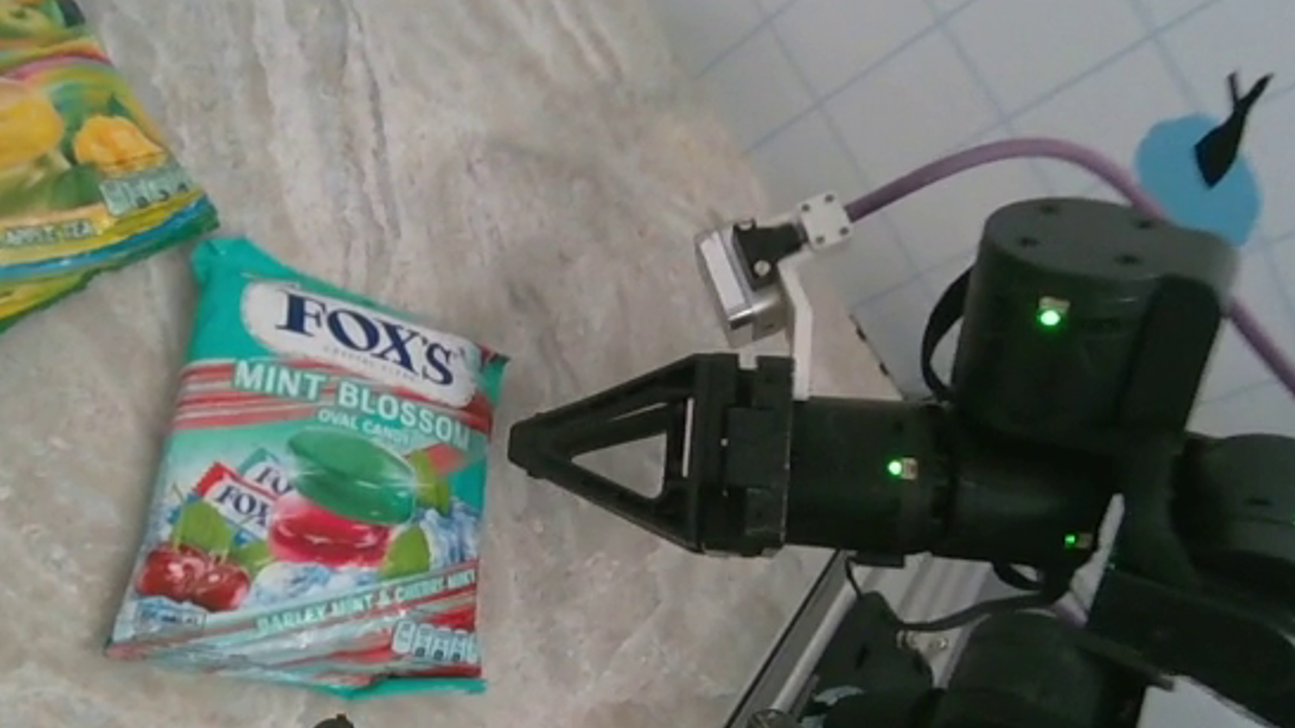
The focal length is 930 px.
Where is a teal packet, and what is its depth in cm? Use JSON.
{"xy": [309, 558], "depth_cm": 31.5}
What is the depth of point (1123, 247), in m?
0.271
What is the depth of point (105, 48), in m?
0.353
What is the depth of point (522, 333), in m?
0.437
